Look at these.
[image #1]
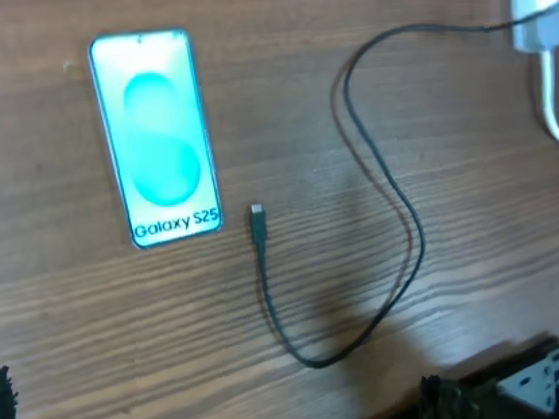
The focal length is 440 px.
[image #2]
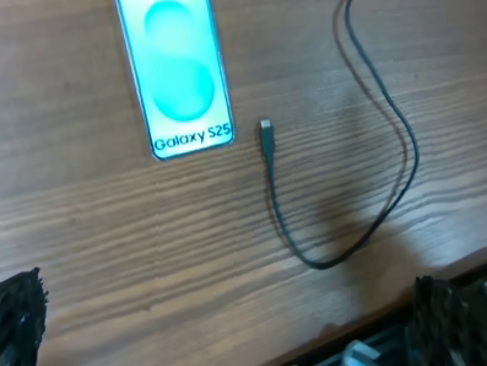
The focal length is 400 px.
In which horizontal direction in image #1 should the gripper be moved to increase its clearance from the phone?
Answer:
right
